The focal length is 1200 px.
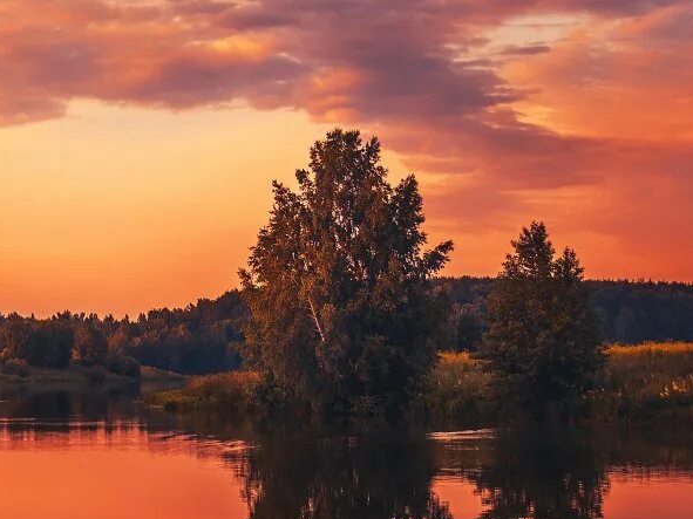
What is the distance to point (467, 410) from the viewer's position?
238ft

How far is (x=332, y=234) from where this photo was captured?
7734cm

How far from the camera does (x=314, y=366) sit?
246 ft

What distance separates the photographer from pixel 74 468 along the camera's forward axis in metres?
41.3

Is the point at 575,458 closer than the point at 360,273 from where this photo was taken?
Yes

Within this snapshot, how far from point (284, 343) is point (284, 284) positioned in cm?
464

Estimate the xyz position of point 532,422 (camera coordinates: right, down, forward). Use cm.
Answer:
(1017, 902, 6753)

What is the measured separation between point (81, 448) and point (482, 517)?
1067 inches

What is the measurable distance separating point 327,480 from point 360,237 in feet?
135

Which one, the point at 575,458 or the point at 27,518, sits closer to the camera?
the point at 27,518

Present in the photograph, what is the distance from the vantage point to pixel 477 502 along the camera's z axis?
3155 centimetres

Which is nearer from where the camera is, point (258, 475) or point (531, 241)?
point (258, 475)

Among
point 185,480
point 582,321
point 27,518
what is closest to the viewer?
point 27,518

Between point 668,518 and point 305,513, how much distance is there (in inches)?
328

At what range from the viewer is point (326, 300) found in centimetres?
7419

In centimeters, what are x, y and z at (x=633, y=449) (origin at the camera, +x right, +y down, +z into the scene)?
(1126, 755, 4891)

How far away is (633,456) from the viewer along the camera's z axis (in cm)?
4560

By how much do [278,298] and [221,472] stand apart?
37.9 meters

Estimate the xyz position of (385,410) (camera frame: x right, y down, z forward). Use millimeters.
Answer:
(2375, 9363, 74755)

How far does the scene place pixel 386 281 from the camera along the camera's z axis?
243ft

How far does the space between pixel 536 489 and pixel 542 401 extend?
36872mm

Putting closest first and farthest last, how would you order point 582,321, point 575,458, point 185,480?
point 185,480 → point 575,458 → point 582,321

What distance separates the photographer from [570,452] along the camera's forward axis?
47422 millimetres
